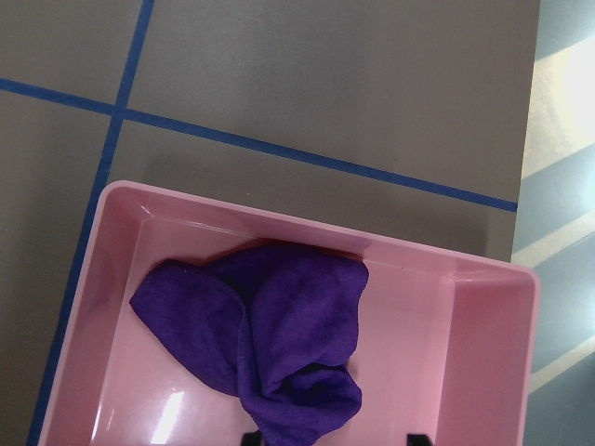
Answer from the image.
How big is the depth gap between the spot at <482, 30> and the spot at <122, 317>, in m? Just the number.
0.101
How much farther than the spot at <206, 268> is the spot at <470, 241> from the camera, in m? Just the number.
0.062
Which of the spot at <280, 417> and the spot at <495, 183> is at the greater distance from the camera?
spot at <495, 183>
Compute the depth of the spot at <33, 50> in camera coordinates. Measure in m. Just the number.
0.376
